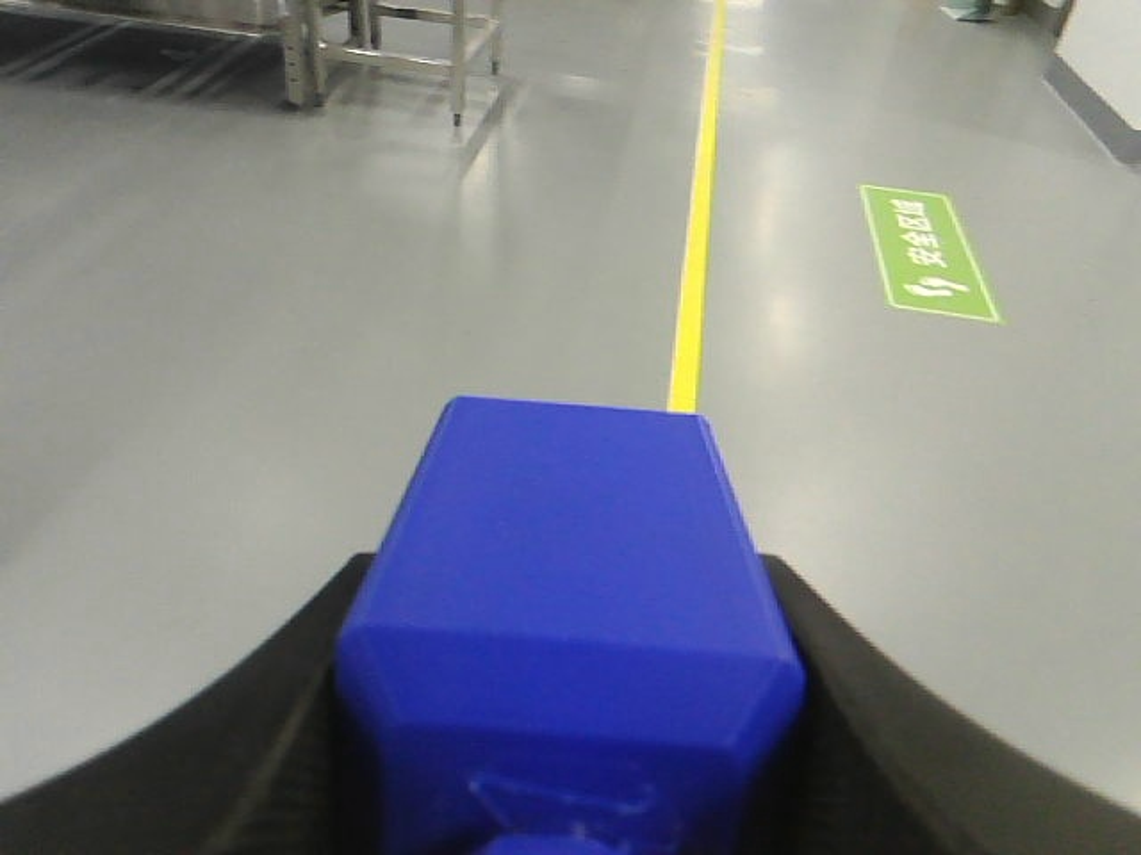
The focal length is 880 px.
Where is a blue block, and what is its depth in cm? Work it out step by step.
Pixel: (567, 658)
Edges: (344, 627), (785, 627)
Size in pixels = 785 - 344 = 441 px
True size ~ 4.6 cm
Distance = focal length * true size / size in pixels = 880 * 4.6 / 441 = 9.2 cm
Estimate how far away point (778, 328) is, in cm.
207.2
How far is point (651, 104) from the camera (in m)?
3.259
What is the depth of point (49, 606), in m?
1.286
